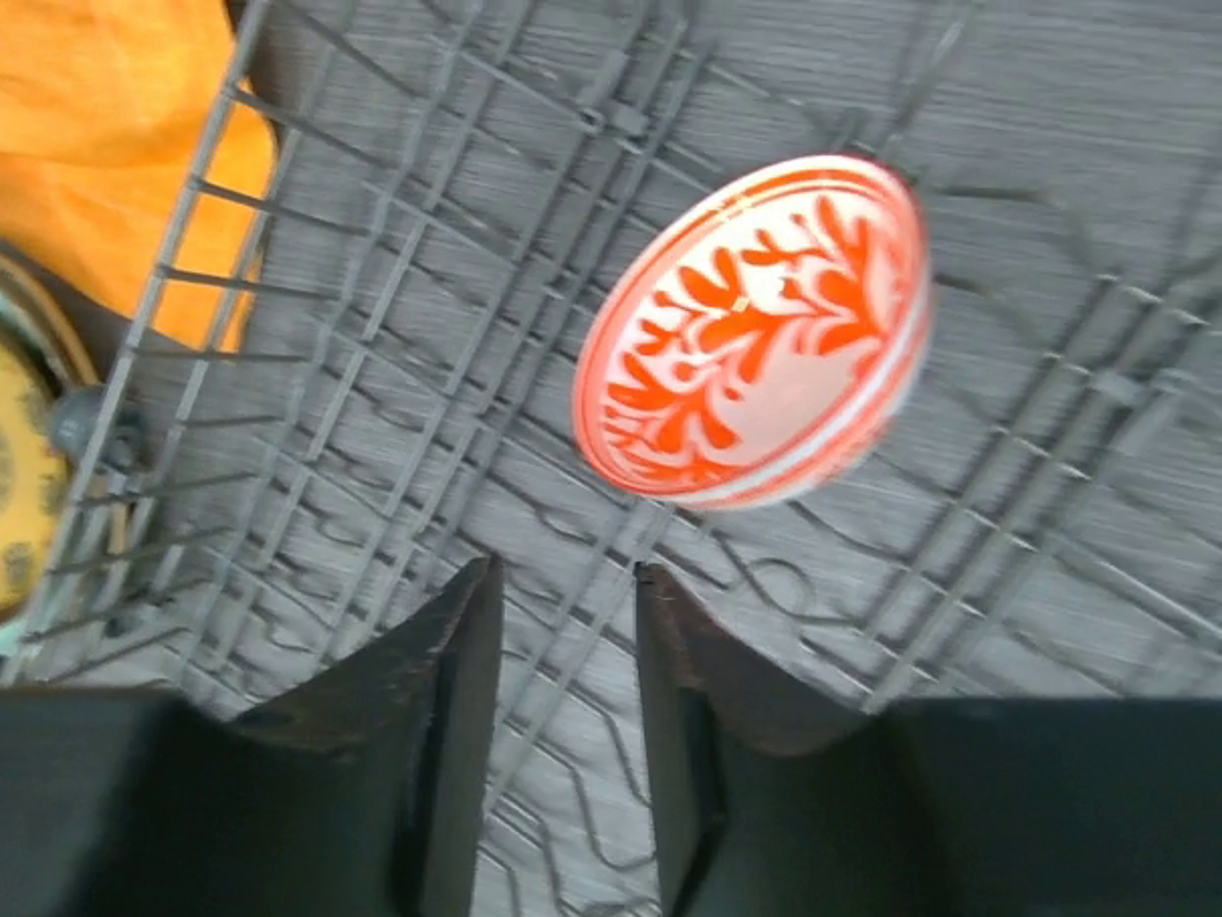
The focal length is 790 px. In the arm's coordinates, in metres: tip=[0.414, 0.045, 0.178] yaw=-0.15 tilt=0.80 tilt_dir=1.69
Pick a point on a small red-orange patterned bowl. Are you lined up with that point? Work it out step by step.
Small red-orange patterned bowl: pixel (752, 352)
Where the gripper would land if lowered vertically: (681, 488)
Offset right in the image ≈ 0.026 m
Offset up in the image ≈ 0.050 m
Image right, in the arm's axes = (cos(yaw), sin(yaw)) = (cos(-0.15), sin(-0.15)) = (0.989, -0.149)
Image up, in the arm's axes = (-sin(yaw), cos(yaw)) = (0.149, 0.989)
Move = offset right × image right + offset up × image up = 0.026 × (0.989, -0.149) + 0.050 × (0.149, 0.989) = (0.033, 0.046) m
New position = tip + move = (0.414, 0.045) + (0.033, 0.046) = (0.447, 0.091) m
Distance to move = √(0.033² + 0.046²) = 0.057 m
Lined up (within 0.02 m)? 0.057 ≥ 0.02, so no
